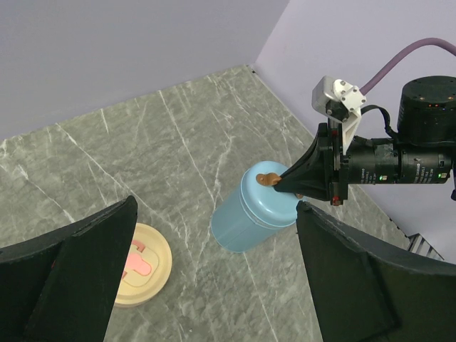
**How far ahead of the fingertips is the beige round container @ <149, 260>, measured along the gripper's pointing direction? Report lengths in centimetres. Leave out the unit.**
7.8

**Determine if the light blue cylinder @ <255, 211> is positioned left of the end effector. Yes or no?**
no

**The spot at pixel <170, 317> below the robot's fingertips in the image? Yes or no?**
yes

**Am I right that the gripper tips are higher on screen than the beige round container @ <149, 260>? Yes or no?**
yes

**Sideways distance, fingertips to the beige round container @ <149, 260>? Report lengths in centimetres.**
10.9 left

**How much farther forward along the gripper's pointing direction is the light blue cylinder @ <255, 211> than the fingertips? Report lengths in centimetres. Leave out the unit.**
13.8

